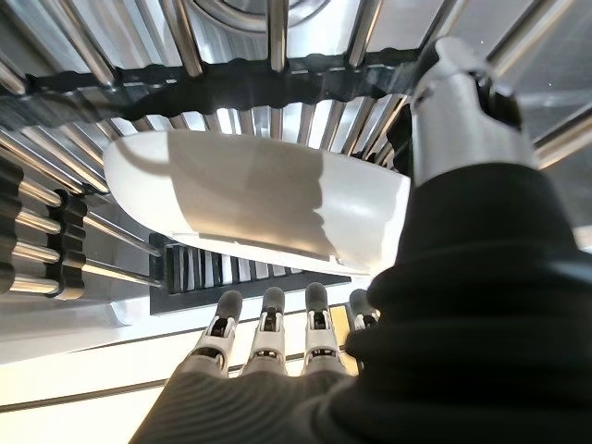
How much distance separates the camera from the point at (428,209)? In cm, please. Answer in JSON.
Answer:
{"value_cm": 6.1}
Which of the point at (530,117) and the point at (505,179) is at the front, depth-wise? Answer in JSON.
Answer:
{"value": "point at (505,179)"}
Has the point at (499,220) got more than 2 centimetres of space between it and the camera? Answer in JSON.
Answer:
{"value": true}
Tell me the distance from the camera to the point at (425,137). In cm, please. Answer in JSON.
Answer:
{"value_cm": 7.1}
